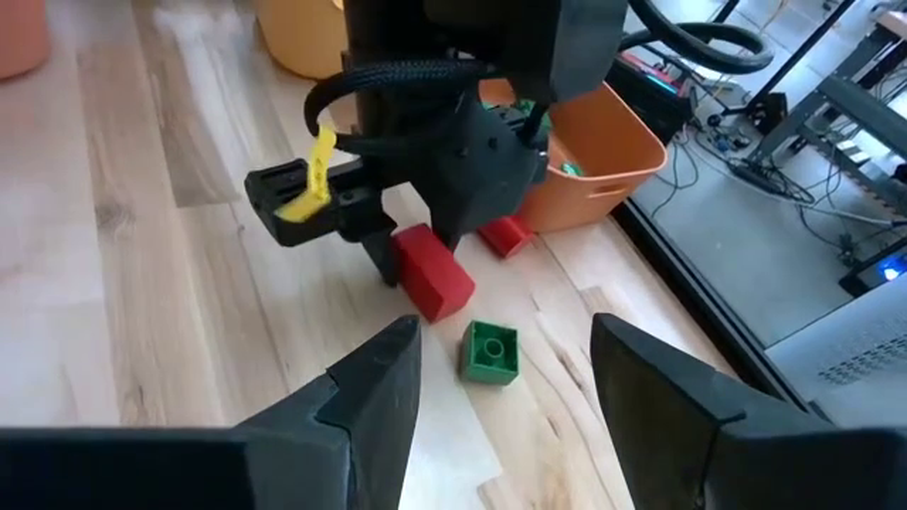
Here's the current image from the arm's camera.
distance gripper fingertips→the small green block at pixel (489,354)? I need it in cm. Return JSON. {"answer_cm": 18.1}
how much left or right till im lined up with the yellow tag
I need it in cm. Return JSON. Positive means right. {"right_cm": -8.4}
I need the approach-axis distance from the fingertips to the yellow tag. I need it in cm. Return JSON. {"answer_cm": 11.9}
